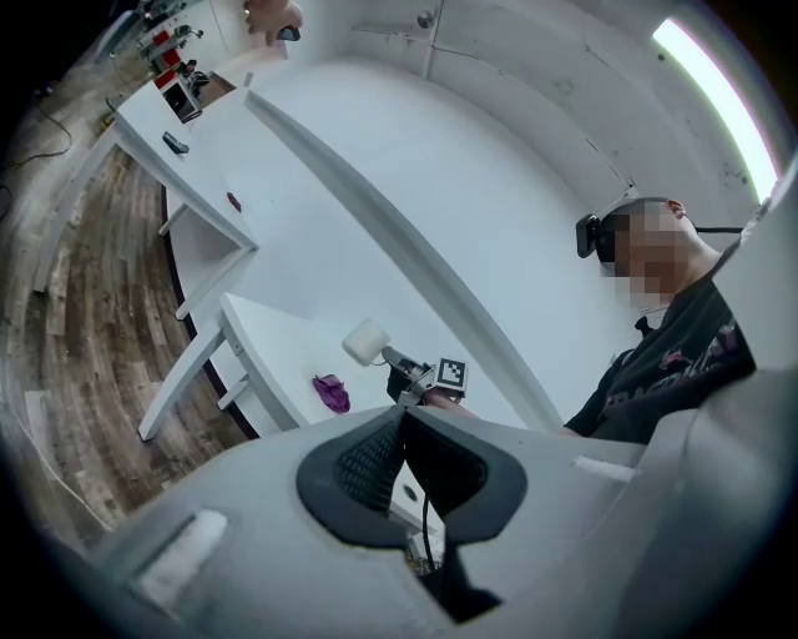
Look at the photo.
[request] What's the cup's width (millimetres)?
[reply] 90
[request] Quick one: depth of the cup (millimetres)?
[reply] 417
